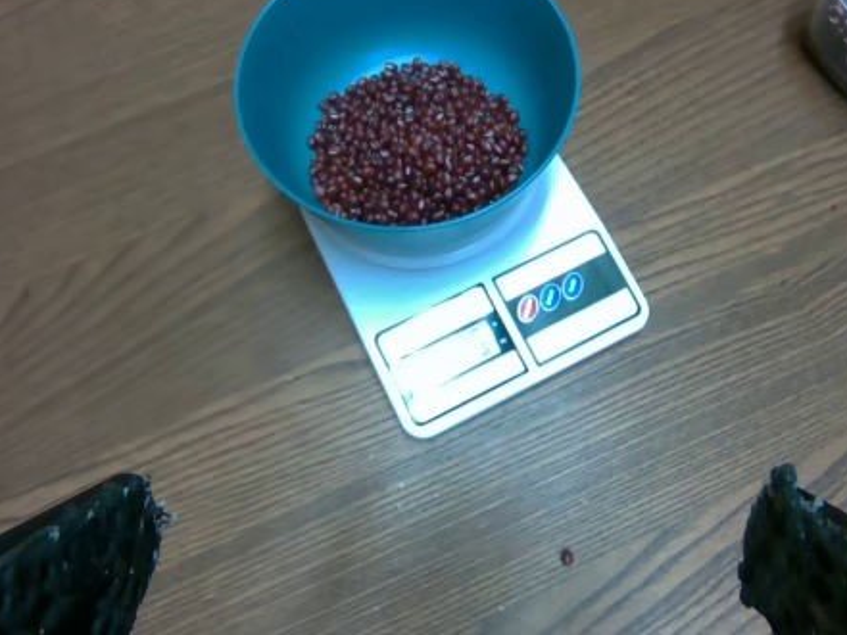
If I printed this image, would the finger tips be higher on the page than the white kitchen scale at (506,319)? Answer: No.
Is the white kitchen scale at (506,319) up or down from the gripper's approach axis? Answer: It's down.
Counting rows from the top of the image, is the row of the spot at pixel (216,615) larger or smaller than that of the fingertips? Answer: The row number is larger for the spot at pixel (216,615).
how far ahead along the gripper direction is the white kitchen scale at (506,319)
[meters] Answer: 0.234 m from the fingertips.
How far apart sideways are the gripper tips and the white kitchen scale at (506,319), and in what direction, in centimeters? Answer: Should be 2.5 cm right.
